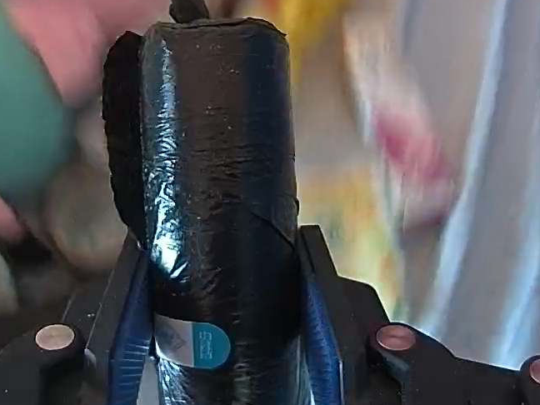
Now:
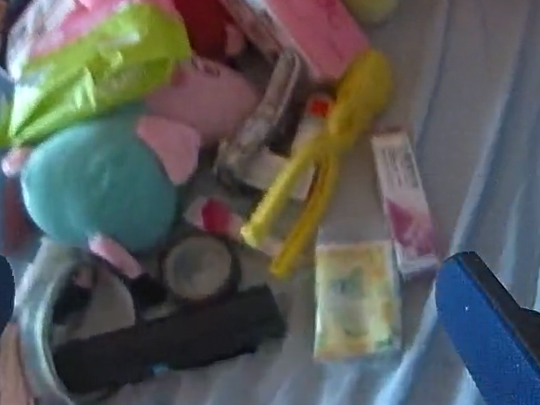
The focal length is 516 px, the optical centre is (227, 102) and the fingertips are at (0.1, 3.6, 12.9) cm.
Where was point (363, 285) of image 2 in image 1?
[349, 234]
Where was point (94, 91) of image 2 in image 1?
out of view
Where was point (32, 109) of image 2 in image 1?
out of view
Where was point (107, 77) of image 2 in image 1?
out of view
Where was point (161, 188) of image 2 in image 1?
[44, 101]
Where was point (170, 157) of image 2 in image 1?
[57, 59]
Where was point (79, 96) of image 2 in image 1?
out of view
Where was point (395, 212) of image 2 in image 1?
[385, 134]
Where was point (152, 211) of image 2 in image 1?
[32, 133]
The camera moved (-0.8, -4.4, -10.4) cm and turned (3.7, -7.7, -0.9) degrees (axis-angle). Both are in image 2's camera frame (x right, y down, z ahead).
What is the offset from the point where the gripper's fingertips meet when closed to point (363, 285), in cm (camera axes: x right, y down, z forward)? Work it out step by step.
Match in image 1: (349, 234)
Lens distortion: too large to triangulate
Estimated depth ≈ 29.8 cm
Right of the camera ≈ 8.5 cm
Down from the camera ≈ 11.3 cm
From the fingertips = (right, down, depth) − fingertips = (8.5, 11.3, 29.8) − (0.1, 3.6, 12.9) = (8.4, 7.7, 16.9) cm
Would the fingertips close on that exact spot? no
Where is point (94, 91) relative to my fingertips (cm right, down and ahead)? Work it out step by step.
Match in image 1: out of view, so can't triangulate
Estimated depth ≈ 31.6 cm
Right of the camera ≈ -8.3 cm
Down from the camera ≈ -0.7 cm
From the fingertips = (right, down, depth) − fingertips = (-8.3, -0.7, 31.6) − (0.1, 3.6, 12.9) = (-8.4, -4.3, 18.7) cm
Would the fingertips close on that exact spot? no
